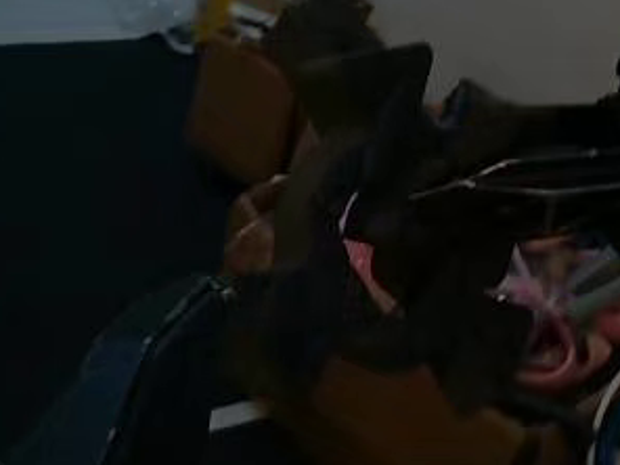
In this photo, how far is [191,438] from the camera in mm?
93

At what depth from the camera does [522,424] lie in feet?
3.000

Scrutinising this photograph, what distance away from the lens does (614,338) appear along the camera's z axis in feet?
3.279

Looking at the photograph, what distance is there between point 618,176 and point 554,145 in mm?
21

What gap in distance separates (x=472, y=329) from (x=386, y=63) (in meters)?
0.079

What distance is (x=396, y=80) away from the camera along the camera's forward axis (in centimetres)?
22.6

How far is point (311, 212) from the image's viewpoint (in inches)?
8.70

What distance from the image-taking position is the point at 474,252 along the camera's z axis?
23.2cm

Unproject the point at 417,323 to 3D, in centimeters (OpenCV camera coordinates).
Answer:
(3.1, 2.5, 24.0)

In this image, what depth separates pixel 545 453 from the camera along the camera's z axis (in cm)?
90.8

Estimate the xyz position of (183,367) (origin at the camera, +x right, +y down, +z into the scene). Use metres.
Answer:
(-0.013, 0.014, 0.092)

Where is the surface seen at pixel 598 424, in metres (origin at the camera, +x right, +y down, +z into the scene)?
(0.323, 0.215, 0.937)

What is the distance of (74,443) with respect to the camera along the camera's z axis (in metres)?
0.076

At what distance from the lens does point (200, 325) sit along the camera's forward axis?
9.6 cm
